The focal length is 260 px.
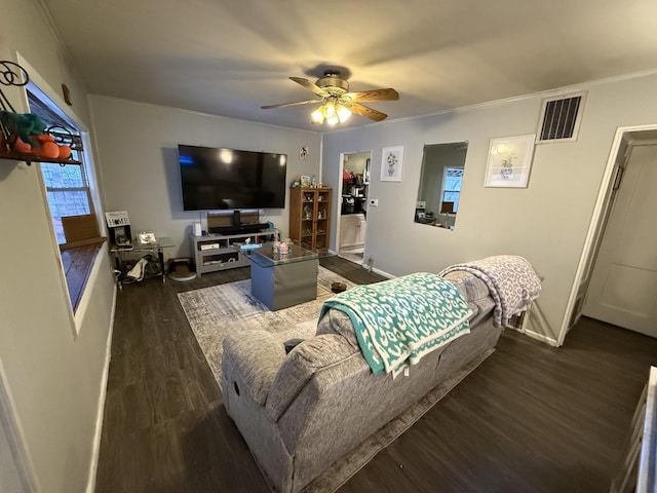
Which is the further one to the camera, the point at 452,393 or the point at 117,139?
the point at 117,139

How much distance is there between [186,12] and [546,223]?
330 centimetres

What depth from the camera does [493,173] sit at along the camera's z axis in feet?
9.48

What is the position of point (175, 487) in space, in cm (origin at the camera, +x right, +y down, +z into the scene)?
(-75, 118, 129)

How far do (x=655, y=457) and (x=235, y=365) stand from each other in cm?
156

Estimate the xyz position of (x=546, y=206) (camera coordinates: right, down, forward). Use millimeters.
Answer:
(2114, -383, 2553)

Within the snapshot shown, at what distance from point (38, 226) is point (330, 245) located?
174 inches

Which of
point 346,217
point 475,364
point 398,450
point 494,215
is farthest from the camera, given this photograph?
point 346,217

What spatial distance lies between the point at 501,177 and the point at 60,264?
143 inches

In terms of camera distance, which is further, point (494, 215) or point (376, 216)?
point (376, 216)

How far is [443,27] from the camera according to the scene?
1536 mm

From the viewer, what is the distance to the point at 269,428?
47.0 inches

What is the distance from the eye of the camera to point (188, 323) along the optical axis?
2680mm

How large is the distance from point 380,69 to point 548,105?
166 centimetres

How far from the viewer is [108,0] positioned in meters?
1.41

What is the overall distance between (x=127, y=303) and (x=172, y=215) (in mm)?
1448

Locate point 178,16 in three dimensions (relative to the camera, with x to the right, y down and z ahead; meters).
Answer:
(-0.87, -1.32, 1.52)

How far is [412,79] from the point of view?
2330mm

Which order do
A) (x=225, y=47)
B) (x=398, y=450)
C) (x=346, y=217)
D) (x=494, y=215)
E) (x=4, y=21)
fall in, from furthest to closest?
1. (x=346, y=217)
2. (x=494, y=215)
3. (x=225, y=47)
4. (x=398, y=450)
5. (x=4, y=21)

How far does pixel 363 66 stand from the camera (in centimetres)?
208

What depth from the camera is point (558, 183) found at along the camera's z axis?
246 cm

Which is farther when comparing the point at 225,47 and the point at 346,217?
the point at 346,217

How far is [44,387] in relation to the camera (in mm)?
939
